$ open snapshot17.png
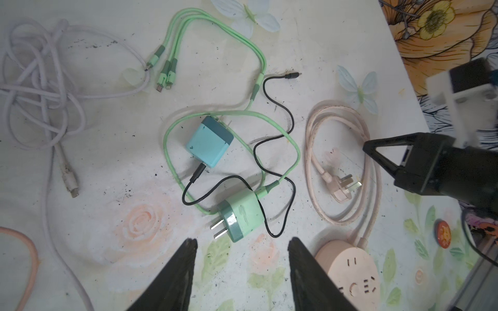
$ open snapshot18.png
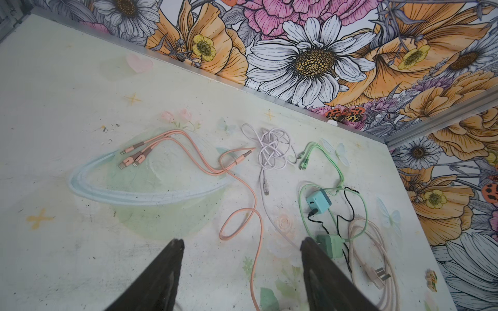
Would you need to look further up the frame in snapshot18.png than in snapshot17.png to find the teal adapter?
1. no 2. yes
1

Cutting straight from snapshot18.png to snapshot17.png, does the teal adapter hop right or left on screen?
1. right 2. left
2

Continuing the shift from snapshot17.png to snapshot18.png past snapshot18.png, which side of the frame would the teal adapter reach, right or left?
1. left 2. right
2

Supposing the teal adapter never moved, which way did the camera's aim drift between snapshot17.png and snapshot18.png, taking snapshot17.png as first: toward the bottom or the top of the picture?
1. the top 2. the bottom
1

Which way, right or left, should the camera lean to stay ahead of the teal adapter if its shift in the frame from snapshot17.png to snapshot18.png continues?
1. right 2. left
1

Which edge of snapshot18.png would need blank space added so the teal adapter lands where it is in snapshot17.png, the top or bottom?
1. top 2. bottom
2

